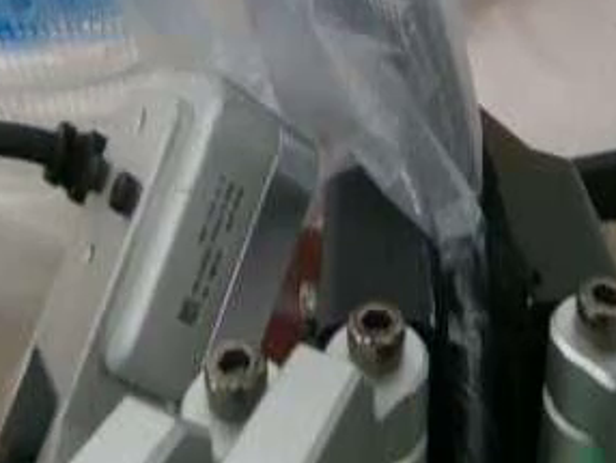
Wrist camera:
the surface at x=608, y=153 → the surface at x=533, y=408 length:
17.8 inches
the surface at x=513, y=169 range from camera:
4.3 inches
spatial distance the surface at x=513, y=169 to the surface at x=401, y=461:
1.6 inches
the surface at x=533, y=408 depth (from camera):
3.8 inches
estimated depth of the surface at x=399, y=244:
4.0 inches
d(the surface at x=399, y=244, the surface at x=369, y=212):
0.3 inches
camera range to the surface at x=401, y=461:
3.4 inches
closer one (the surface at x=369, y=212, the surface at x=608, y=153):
The surface at x=369, y=212
